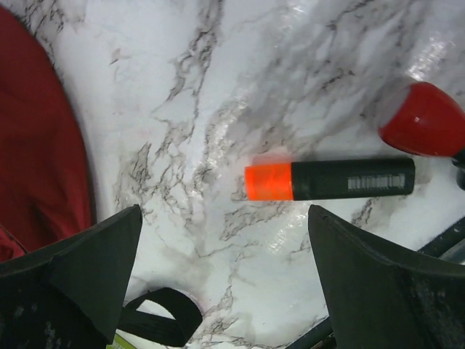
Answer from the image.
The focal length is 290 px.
forward reach from the fingertips to the orange cap (meters)	0.039
the orange cap offset from gripper (L/R) (meters)	0.029 to the right
